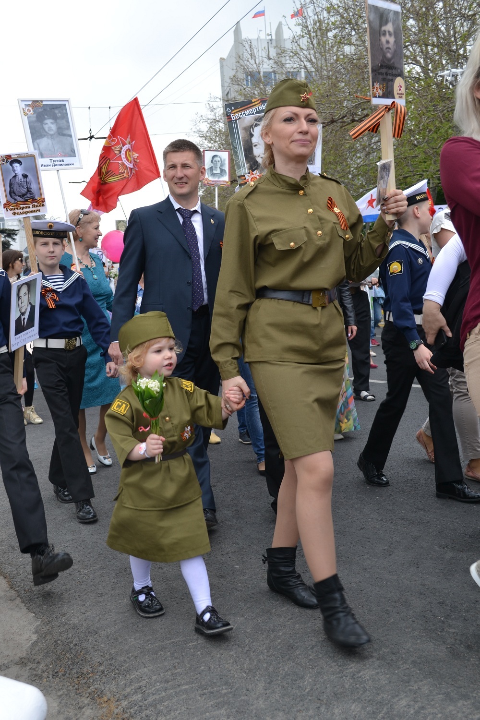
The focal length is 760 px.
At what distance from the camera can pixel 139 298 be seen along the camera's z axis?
9.79 m

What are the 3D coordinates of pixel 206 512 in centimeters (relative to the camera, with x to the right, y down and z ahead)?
(-21, 96, 474)

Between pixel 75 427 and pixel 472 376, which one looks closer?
pixel 472 376

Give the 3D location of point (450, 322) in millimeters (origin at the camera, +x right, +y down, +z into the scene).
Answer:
(1191, -211, 4301)

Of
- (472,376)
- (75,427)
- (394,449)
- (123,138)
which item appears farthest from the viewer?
(123,138)

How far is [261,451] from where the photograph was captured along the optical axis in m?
6.16

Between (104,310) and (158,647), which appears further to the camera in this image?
(104,310)

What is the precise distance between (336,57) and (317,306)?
731 inches

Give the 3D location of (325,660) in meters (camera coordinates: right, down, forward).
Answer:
(0.34, 1.18, 2.99)

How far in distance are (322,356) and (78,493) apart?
8.38 feet

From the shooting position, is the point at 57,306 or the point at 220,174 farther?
the point at 220,174

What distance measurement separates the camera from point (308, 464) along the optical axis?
3.13 m

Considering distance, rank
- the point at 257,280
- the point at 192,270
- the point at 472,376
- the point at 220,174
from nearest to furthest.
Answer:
the point at 472,376 → the point at 257,280 → the point at 192,270 → the point at 220,174

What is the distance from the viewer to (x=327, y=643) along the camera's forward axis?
3129 mm

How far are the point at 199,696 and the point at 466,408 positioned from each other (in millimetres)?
3327

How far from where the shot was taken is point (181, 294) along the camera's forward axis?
4438mm

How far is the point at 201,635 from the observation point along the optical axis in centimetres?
333

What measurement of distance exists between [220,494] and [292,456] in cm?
257

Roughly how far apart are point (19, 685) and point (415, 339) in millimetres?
3800

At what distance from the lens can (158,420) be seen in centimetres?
335

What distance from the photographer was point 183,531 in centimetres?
336

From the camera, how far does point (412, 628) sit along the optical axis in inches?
127

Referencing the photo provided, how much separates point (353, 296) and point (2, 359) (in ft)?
20.2
